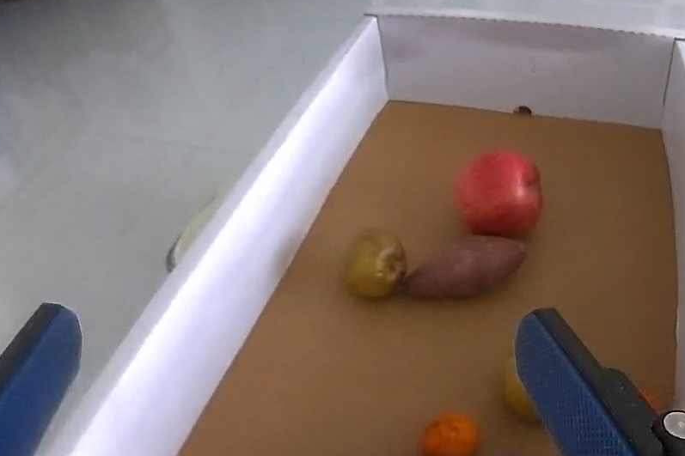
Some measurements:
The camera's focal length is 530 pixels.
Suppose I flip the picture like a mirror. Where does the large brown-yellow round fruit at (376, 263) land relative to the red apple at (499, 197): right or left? right
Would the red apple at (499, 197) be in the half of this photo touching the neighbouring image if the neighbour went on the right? yes
